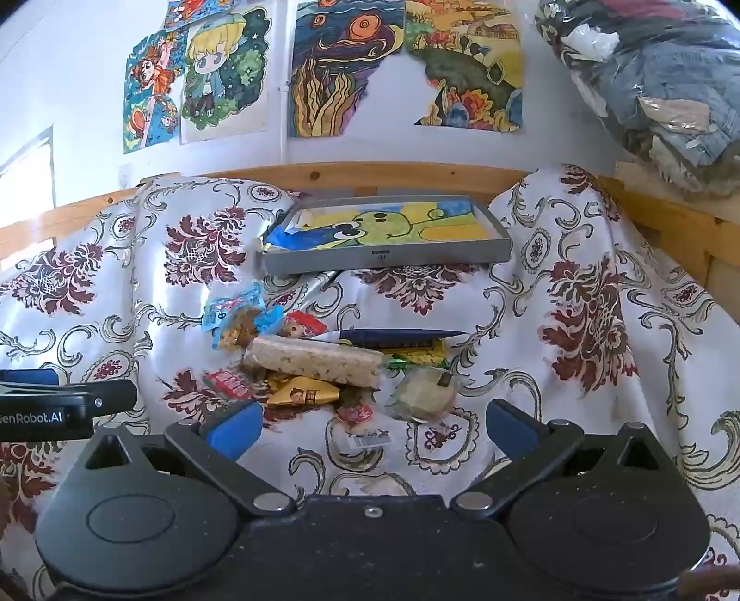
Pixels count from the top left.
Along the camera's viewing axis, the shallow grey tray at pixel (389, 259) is 46.0 centimetres out.
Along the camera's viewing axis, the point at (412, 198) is 66.3 centimetres out.
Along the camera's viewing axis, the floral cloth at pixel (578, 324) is 30.9 centimetres out.
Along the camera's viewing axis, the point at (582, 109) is 57.8 centimetres out.
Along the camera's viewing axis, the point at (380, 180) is 66.4 centimetres out.
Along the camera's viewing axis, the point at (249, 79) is 64.4 centimetres out.
